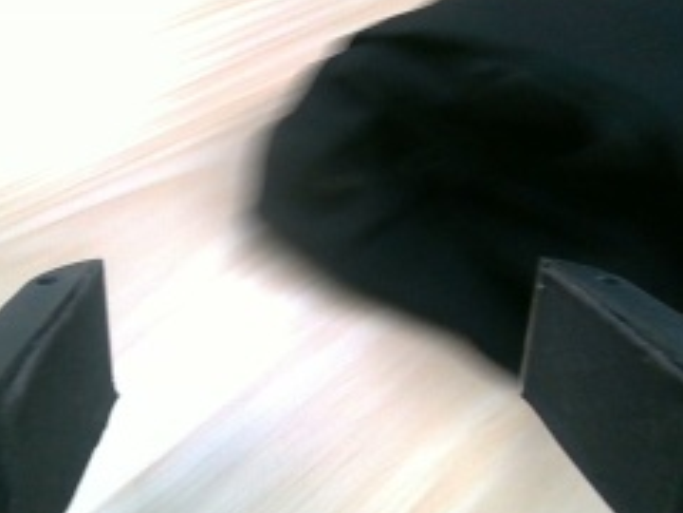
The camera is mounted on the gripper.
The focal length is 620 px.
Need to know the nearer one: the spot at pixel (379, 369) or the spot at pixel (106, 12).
the spot at pixel (379, 369)
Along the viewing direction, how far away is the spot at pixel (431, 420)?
approx. 16.9cm
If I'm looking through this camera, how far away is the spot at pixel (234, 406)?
approx. 15.7cm
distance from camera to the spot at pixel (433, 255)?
approx. 19.6cm
